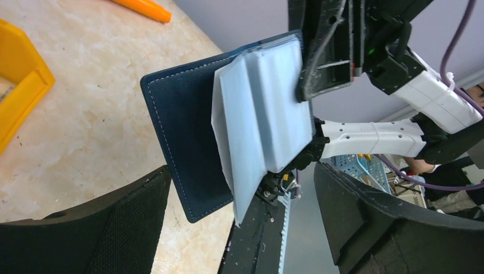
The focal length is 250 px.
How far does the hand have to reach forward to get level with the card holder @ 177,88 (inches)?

0.8

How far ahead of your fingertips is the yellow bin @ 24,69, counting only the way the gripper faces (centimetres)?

15.3

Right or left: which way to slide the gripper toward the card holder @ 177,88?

left

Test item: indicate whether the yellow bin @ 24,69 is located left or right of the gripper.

left

